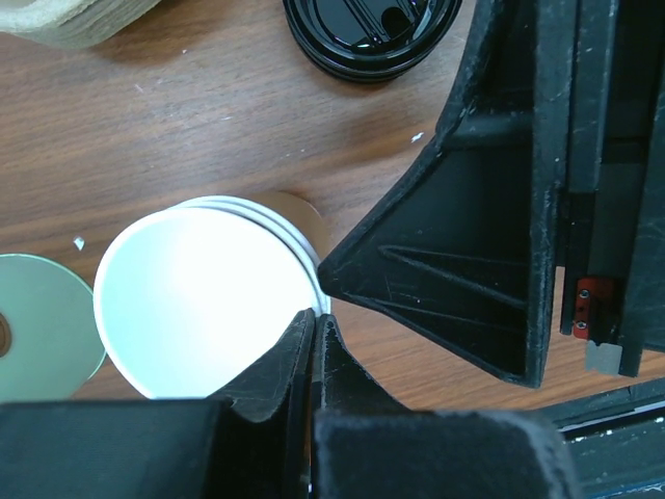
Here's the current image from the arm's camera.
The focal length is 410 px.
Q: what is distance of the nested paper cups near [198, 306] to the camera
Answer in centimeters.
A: Depth: 16.3cm.
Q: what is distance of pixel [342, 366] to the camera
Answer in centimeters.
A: Depth: 9.3cm.
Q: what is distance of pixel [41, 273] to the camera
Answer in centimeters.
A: Depth: 25.2cm.
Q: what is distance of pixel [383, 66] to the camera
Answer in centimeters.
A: Depth: 20.7cm.
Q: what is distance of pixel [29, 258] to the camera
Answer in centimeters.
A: Depth: 26.4cm.
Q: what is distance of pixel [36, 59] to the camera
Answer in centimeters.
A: Depth: 23.7cm.
